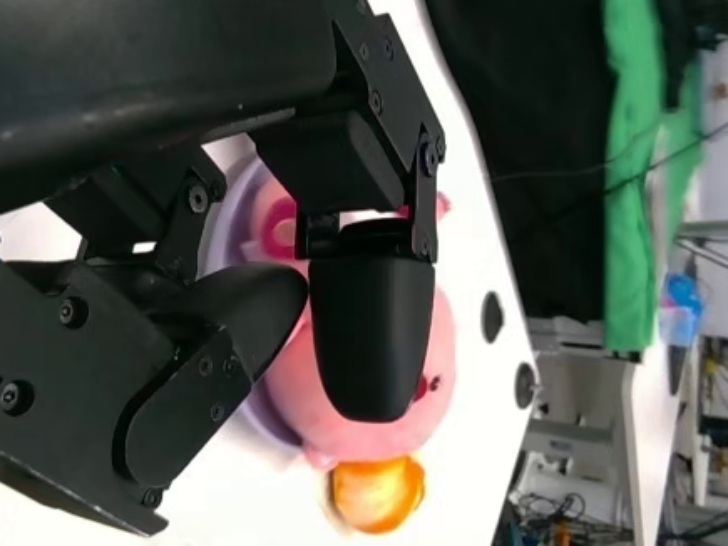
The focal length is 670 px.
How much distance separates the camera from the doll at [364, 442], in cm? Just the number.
39.0

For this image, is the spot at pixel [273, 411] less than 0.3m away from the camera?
No

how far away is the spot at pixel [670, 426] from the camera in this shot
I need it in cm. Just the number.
163.4

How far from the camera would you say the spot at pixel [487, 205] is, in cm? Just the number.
73.8

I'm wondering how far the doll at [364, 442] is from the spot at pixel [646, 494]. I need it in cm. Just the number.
121.9

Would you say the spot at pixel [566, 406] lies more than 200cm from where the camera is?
Yes

